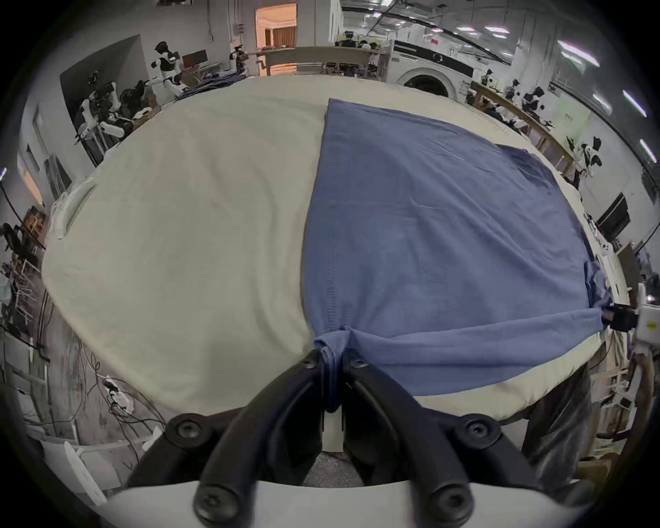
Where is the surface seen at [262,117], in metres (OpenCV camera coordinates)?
(-0.115, -0.250, 0.259)

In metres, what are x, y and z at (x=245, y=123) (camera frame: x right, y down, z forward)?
(-0.140, -0.233, 0.249)

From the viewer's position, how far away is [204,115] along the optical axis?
0.29 meters

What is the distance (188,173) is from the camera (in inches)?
7.62

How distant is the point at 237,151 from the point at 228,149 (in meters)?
0.02

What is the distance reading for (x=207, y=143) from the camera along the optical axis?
0.717ft

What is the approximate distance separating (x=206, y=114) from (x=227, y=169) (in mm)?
288

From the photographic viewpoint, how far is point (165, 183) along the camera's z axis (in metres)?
0.19

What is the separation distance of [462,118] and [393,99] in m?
0.24

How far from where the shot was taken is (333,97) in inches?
13.17

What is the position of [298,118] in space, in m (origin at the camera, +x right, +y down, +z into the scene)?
(-0.052, -0.237, 0.257)

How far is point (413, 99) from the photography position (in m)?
0.40

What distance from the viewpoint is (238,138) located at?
8.66 inches

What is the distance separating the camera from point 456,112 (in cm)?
41.7

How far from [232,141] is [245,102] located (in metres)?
0.23

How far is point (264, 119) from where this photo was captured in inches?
10.05

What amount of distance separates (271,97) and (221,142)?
0.794ft
